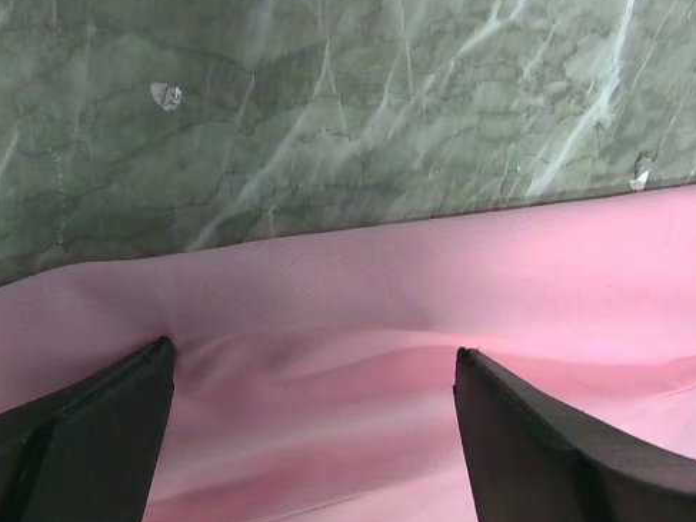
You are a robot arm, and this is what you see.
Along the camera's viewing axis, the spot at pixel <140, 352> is 13 centimeters out.
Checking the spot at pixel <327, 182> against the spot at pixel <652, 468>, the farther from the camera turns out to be the spot at pixel <327, 182>.
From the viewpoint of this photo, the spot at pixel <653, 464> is 7 centimeters away.
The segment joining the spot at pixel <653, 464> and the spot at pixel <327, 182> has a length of 11 centimeters.
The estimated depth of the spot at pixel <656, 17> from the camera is 19 centimeters.
